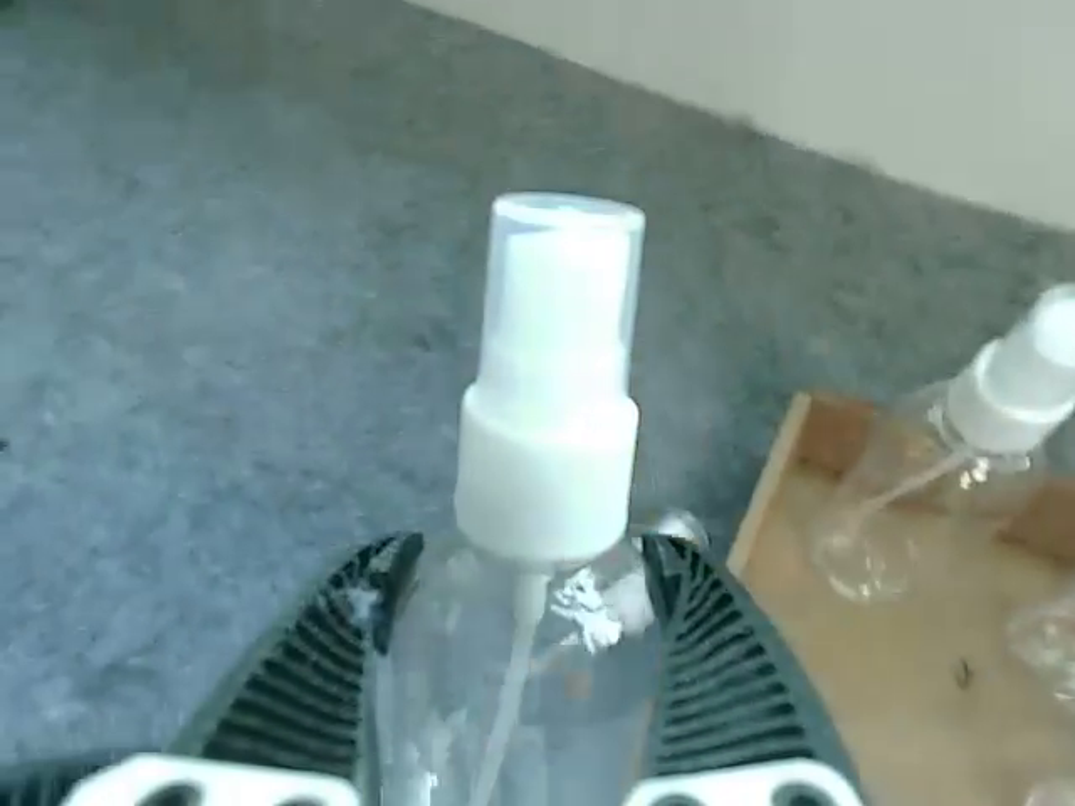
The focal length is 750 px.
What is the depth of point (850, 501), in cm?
24.5
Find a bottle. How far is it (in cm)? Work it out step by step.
Pixel: (953, 449)
Endpoints: (919, 391), (1010, 517)
Span in the image = √((1010 - 919)² + (517 - 391)²) = 155 px
True span ≈ 4.1 cm
Distance from the camera = focal length · true span / span in the image = 750 · 4.1 / 155 = 19.8 cm
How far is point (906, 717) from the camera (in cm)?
24.1
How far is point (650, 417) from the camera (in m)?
0.306
